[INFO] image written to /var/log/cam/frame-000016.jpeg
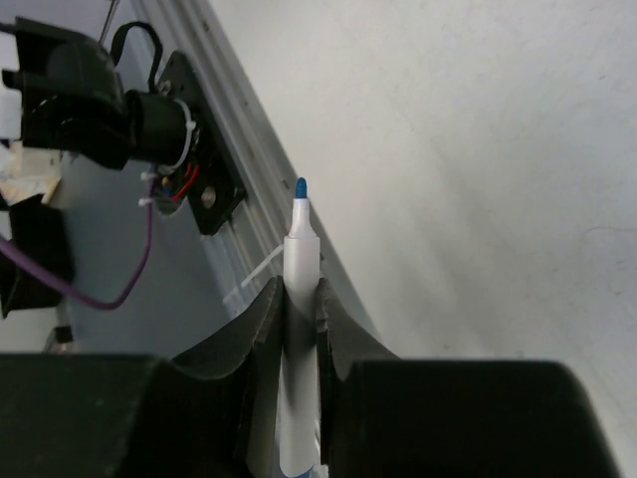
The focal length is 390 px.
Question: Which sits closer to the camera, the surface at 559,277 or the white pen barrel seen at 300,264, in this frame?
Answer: Pretty sure it's the white pen barrel seen at 300,264.

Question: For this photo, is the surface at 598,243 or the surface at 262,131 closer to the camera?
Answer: That would be the surface at 598,243.

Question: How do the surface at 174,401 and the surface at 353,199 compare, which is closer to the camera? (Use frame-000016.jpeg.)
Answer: The surface at 174,401 is closer to the camera.

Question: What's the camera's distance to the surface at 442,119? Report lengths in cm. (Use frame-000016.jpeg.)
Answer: 21.4 cm or so.

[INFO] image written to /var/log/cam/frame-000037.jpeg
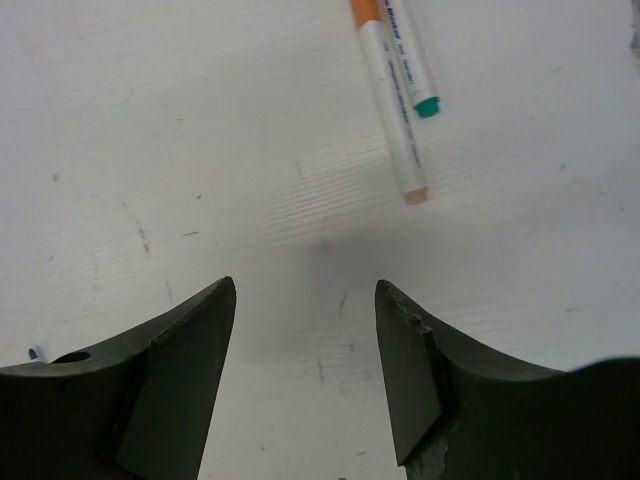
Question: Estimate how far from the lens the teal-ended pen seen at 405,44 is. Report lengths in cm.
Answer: That's 19.3 cm.

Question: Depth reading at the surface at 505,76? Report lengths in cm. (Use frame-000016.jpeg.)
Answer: About 19.2 cm.

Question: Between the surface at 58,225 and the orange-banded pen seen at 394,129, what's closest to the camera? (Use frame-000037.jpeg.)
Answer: Closer: the orange-banded pen seen at 394,129

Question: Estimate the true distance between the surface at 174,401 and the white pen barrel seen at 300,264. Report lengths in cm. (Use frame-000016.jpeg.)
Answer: I get 9.9 cm.

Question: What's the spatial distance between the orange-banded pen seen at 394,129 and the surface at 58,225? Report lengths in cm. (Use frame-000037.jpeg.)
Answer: It comes to 21.6 cm.

